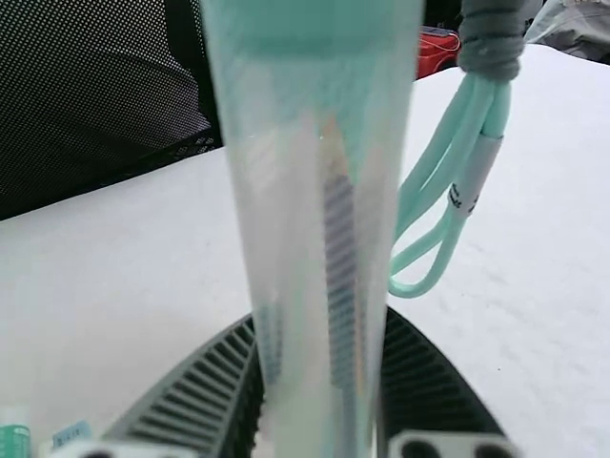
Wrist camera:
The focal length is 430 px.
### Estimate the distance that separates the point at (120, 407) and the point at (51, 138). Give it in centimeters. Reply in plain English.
The point at (51, 138) lies at a distance from the point at (120, 407) of about 38 centimeters.

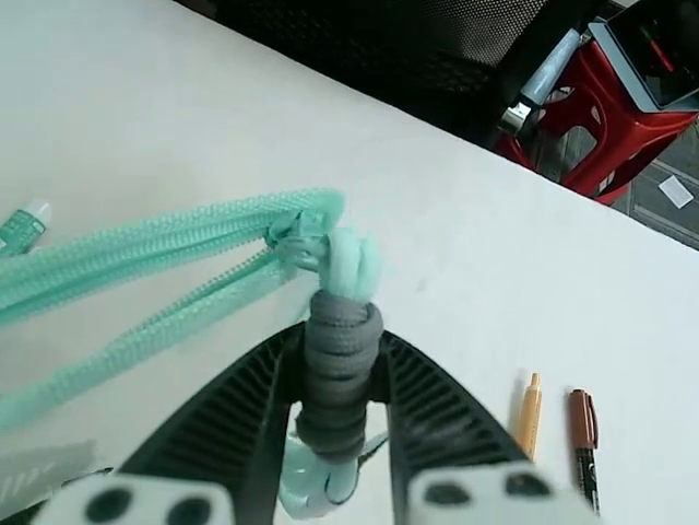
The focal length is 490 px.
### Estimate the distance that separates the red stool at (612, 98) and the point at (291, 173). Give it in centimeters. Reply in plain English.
The point at (291, 173) lies at a distance from the red stool at (612, 98) of about 95 centimeters.

